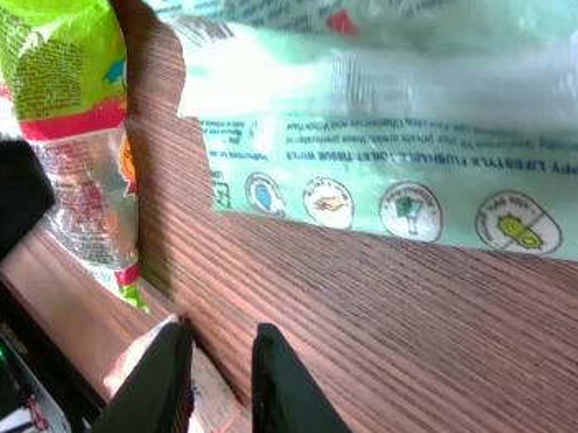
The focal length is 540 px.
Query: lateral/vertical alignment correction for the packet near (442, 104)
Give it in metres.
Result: Right: 0.038 m, up: 0.041 m
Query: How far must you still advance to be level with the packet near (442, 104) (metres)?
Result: 0.014 m
